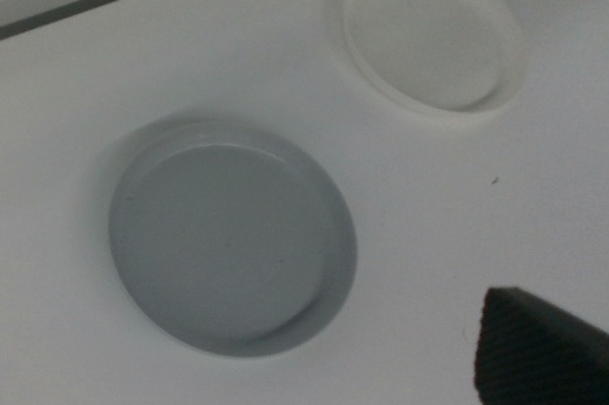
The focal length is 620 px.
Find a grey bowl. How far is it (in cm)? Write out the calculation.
Pixel: (231, 246)
Edge pixels: (111, 203), (354, 275)
Apparent span = sqrt((354 - 111)^2 + (275 - 203)^2) = 253 px
True span: about 18.8 cm
Distance = focal length * true span / apparent span = 620 * 18.8 / 253 = 46.1 cm
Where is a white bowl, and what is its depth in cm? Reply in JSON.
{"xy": [430, 33], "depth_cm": 60.6}
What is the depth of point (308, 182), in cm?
49.3
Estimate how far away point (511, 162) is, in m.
0.553
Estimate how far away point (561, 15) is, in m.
0.646
